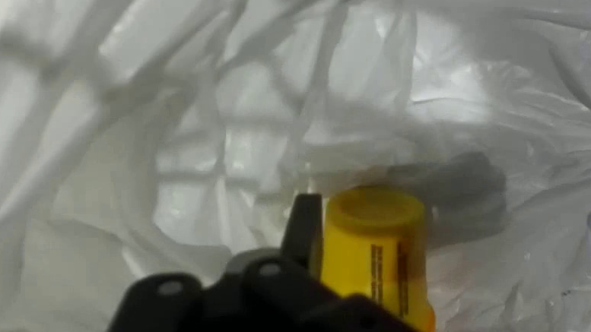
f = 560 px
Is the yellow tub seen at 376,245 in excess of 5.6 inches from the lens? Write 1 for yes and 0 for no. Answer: 1
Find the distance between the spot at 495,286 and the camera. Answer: 23.6 centimeters
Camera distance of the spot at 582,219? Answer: 22.1 centimeters
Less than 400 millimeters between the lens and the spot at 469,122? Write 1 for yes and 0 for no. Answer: 1
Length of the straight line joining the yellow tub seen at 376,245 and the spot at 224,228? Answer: 6.0 centimeters
